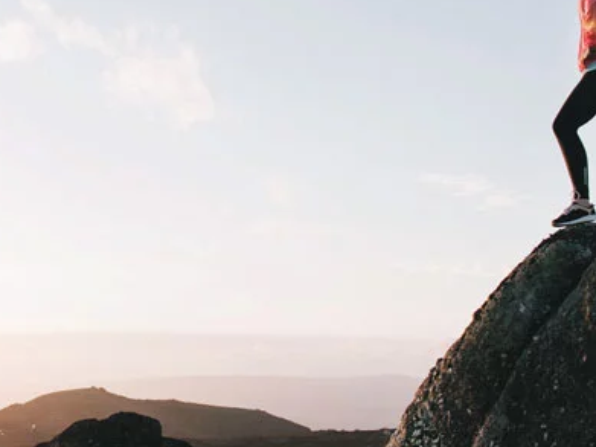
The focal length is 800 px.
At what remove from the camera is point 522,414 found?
7384 mm

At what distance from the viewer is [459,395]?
8088 mm

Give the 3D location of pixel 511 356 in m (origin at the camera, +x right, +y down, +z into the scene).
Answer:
(1.93, 1.24, 7.95)

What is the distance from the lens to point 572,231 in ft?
28.9

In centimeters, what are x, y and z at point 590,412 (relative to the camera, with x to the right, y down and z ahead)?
(227, 150, 689)

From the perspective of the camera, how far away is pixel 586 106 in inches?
323

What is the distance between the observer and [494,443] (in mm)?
7478

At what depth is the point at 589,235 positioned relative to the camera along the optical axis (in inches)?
340

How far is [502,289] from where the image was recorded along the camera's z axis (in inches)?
340

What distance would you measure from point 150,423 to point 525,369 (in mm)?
35243

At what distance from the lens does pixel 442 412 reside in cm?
814

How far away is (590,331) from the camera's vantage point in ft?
23.8

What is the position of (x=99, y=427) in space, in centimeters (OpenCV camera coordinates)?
(-990, 998, 3847)
